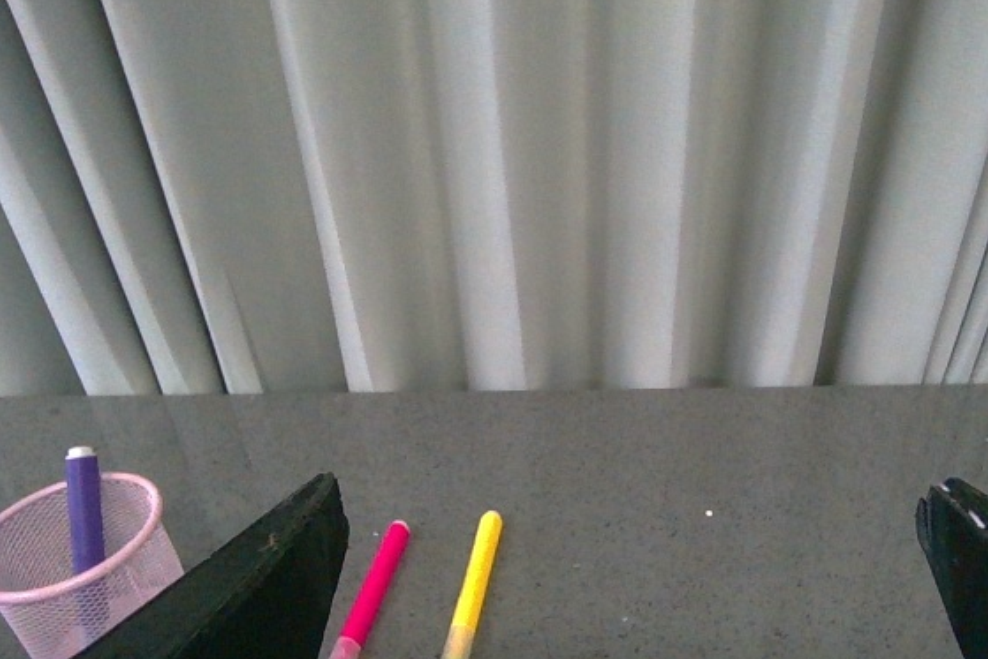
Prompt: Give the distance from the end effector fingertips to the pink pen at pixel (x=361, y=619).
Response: 37.1 centimetres

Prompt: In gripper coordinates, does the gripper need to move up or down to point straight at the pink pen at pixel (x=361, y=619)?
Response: down

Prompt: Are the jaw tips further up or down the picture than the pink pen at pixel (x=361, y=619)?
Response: up

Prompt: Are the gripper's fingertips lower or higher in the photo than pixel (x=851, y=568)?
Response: higher

